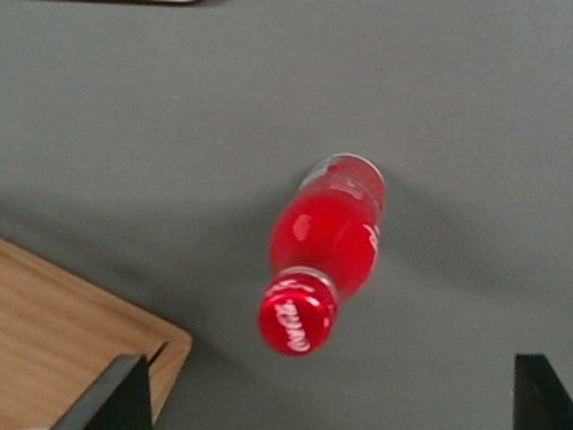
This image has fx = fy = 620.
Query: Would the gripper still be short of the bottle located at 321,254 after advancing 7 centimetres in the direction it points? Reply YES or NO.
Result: YES
